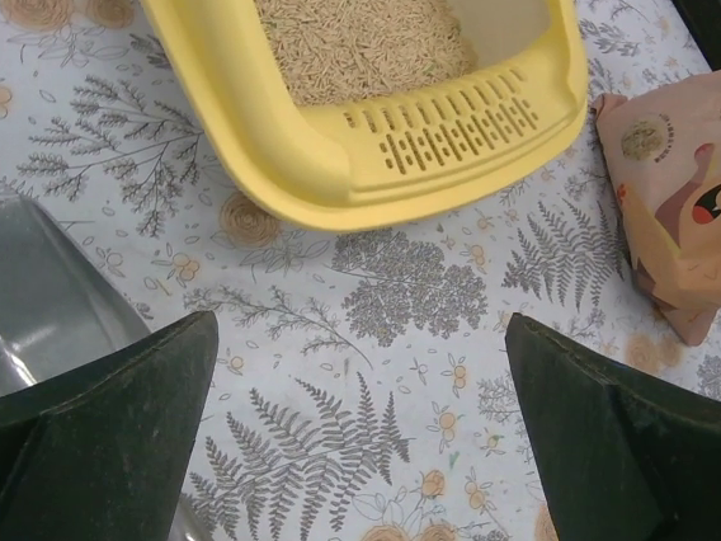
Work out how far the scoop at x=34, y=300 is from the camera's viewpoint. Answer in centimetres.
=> Estimated at 26.5 cm.
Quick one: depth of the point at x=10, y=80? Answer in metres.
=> Maybe 0.288 m.
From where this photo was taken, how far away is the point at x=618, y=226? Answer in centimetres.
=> About 46.5 cm.
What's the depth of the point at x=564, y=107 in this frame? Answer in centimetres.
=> 32.5 cm or so.
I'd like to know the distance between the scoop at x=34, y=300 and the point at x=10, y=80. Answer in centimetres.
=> About 13.2 cm.
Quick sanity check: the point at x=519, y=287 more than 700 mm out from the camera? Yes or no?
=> No.
